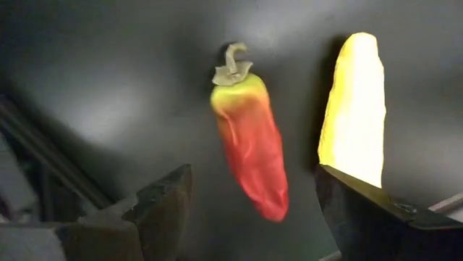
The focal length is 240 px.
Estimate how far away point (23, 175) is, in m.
0.14
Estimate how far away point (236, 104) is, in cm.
13.9
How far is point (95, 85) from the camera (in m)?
0.15
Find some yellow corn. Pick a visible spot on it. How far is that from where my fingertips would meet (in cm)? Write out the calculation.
Where the fingertips would meet: at (255, 173), depth: about 11.0 cm
Yellow corn: at (354, 119), depth: about 15.2 cm
Forward = object depth - fingertip depth = 15.2 - 11.0 = 4.2 cm
Right of the fingertips: about 6.9 cm
Down from the fingertips: about -2.7 cm
Distance = sqrt(forward^2 + right^2 + down^2) = sqrt(4.2^2 + 6.9^2 + (-2.7)^2) = 8.5 cm
